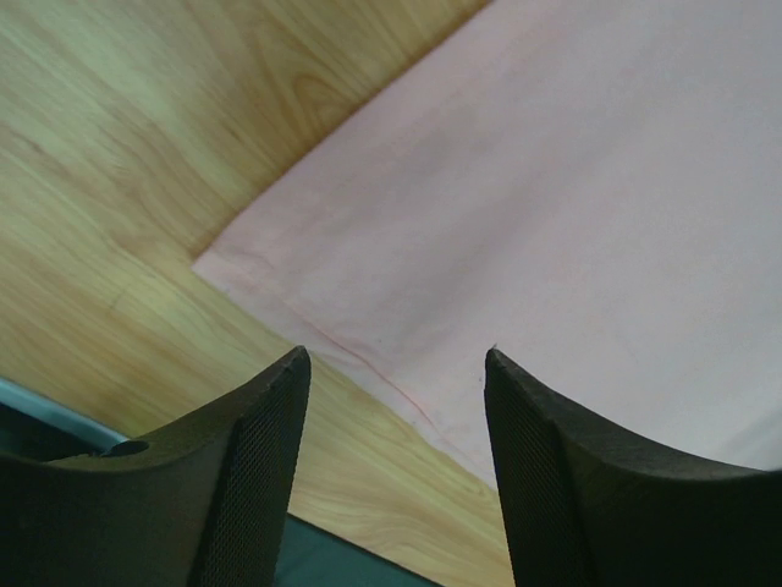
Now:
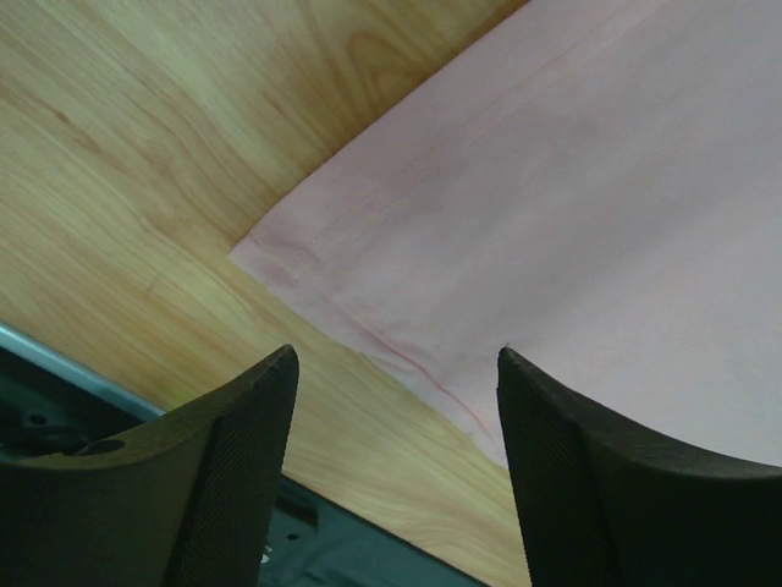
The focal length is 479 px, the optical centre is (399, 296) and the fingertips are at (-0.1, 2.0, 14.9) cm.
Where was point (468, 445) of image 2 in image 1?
[413, 437]
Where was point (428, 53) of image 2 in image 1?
[357, 90]
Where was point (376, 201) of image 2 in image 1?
[322, 211]
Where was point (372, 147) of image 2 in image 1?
[315, 166]
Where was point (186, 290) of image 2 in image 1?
[147, 305]
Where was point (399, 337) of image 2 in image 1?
[346, 334]
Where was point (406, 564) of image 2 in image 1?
[364, 573]
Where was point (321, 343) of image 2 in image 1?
[275, 346]
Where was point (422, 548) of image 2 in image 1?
[378, 554]
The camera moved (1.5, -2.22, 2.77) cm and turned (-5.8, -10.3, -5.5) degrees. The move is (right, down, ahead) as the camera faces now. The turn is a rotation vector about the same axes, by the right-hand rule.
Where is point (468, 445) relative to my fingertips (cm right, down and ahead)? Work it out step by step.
In image 1: (413, 437)
Lens distortion: small
With the camera's turn undone = (413, 437) rotated by (5.8, 10.3, 5.5) degrees = (488, 393)
Parallax in y = 393 - 445 = -52 px
Pixels from centre = 393 - 296 = 97 px
Depth = (focal length * move down - pixels from centre * move ahead) / parallax = (479 * (-2.22) - 97 * 2.77) / (-52) = (-1063.38 - 268.69) / (-52) = -1332.07 / (-52) = 25.6 cm
Right of the camera = (x - centre x) * depth / focal length = (468 - 399) * 25.6 / 479 = 3.7 cm
Down from the camera = (y - centre y) * depth / focal length = (445 - 296) * 25.6 / 479 = 8.0 cm
From the fingertips = (right, down, depth) - fingertips = (3.7, 8.0, 25.6) - (-0.1, 2.0, 14.9) = (3.8, 6.0, 10.7) cm
Between the fingers? no
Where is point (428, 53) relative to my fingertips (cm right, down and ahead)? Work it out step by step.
In image 1: (357, 90)
Lens distortion: small
With the camera's turn undone = (357, 90) rotated by (5.8, 10.3, 5.5) degrees = (467, 30)
Parallax in x = 467 - 428 = 39 px
Pixels from centre = 467 - 399 = 68 px
Depth = (focal length * move right - pixels from centre * move ahead) / parallax = (479 * 1.5 - 68 * 2.77) / 39 = (718.5 - 188.36) / 39 = 530.14 / 39 = 13.6 cm
Right of the camera = (x - centre x) * depth / focal length = (428 - 399) * 13.6 / 479 = 0.8 cm
Down from the camera = (y - centre y) * depth / focal length = (53 - 296) * 13.6 / 479 = -6.9 cm
From the fingertips = (right, down, depth) - fingertips = (0.8, -6.9, 13.6) - (-0.1, 2.0, 14.9) = (0.9, -8.9, -1.3) cm
Between the fingers? no
